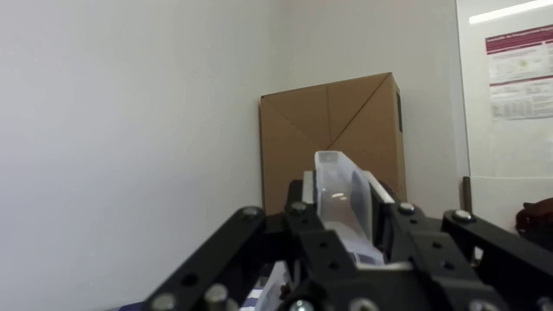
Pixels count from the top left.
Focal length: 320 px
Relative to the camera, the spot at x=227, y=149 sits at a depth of 107.4 cm.
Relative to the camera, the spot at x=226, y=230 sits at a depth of 11.1 cm.
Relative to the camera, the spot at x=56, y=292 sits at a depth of 61.2 cm.
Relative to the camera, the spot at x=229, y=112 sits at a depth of 109.1 cm.
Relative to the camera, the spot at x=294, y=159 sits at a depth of 118.7 cm.
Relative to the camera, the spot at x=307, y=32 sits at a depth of 134.1 cm.
